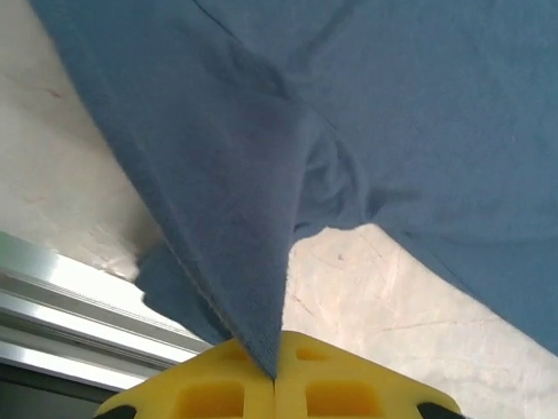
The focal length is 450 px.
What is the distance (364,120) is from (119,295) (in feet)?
0.469

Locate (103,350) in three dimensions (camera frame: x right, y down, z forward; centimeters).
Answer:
(-8.0, 6.4, 20.6)

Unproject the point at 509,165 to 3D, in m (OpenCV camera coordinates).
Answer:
(0.143, -0.027, 0.278)

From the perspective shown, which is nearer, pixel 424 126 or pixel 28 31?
pixel 28 31

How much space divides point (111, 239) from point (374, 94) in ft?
0.470

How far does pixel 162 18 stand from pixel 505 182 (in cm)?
22.2

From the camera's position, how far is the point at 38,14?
155 millimetres

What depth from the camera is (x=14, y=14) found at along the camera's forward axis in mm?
151

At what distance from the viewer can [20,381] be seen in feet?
0.589

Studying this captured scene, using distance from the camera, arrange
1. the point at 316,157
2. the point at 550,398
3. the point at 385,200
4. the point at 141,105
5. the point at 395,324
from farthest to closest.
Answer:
1. the point at 550,398
2. the point at 395,324
3. the point at 385,200
4. the point at 316,157
5. the point at 141,105

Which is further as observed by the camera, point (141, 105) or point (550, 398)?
point (550, 398)

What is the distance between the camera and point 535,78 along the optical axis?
0.276m

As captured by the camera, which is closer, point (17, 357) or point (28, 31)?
point (28, 31)

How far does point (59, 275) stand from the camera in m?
0.184

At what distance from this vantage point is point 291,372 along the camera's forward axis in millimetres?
73

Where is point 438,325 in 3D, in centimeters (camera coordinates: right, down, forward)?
(9.8, 7.1, 28.1)

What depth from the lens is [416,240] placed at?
25.5 cm

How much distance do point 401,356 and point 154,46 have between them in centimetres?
22.0

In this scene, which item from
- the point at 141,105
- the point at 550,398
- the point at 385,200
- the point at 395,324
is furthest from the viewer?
the point at 550,398

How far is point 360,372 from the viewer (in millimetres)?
73

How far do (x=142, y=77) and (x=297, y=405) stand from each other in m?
0.149

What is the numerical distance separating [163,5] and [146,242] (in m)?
0.097

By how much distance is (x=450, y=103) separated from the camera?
0.250m
